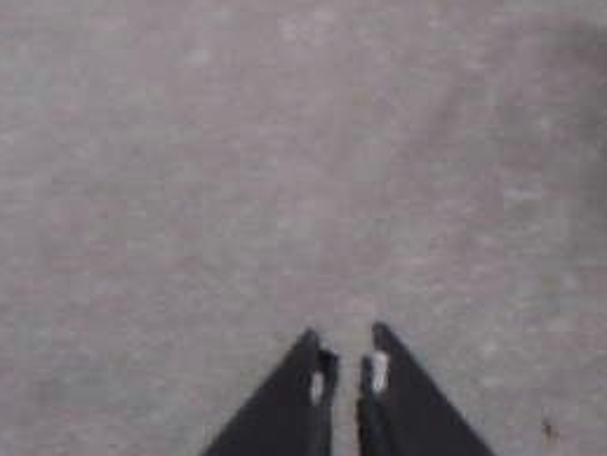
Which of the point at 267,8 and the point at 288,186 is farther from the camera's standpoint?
the point at 267,8

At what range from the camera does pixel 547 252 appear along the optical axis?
0.306m

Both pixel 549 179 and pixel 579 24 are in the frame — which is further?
pixel 579 24

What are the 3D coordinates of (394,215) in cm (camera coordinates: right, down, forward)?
(2.7, -0.4, 32.4)

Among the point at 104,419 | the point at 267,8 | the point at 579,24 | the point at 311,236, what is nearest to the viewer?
the point at 104,419

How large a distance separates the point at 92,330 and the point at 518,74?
17.8 cm

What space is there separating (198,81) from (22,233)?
0.094 metres

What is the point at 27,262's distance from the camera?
0.321 metres

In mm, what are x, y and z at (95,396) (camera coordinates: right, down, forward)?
(-52, 42, 279)

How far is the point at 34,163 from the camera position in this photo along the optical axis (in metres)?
0.359

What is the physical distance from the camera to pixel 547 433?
25.9 cm

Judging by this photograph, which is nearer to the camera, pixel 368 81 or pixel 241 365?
pixel 241 365

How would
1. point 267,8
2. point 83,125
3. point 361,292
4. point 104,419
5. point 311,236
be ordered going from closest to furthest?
point 104,419 → point 361,292 → point 311,236 → point 83,125 → point 267,8

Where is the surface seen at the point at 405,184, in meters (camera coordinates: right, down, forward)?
(0.032, -0.014, 0.335)

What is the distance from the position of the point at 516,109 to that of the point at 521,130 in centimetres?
1.2

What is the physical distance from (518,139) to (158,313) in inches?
5.17

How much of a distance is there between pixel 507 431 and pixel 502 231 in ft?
0.237

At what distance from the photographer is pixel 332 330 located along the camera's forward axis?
0.289 meters

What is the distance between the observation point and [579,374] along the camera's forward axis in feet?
0.890

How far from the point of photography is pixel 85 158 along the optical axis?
1.178 feet

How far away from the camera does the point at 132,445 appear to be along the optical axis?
0.266 m

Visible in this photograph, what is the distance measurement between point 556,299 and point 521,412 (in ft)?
0.133

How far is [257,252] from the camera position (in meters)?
0.316
